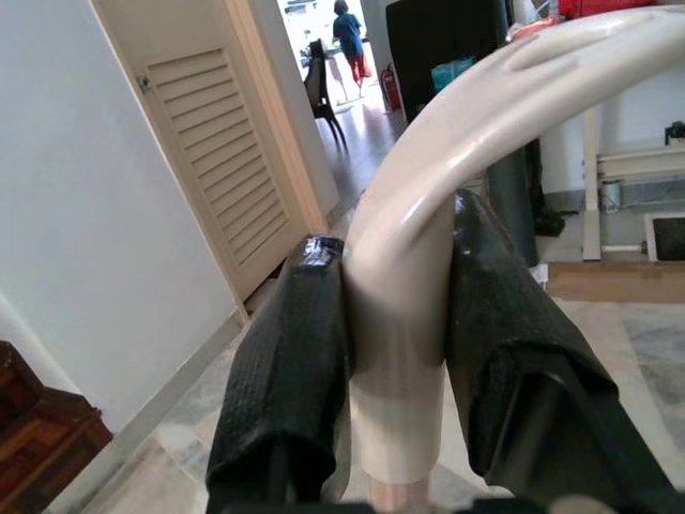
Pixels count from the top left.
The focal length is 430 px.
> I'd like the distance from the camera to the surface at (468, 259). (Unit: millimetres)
Looks like 74 mm.
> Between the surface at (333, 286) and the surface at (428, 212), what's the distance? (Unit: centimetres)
The distance is about 2.0 cm.
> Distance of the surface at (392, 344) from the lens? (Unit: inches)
Around 3.1 in.
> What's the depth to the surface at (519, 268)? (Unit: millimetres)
Its depth is about 70 mm.
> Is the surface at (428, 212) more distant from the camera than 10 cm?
no
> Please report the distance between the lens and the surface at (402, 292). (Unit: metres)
The camera is 0.071 m from the surface at (402, 292).
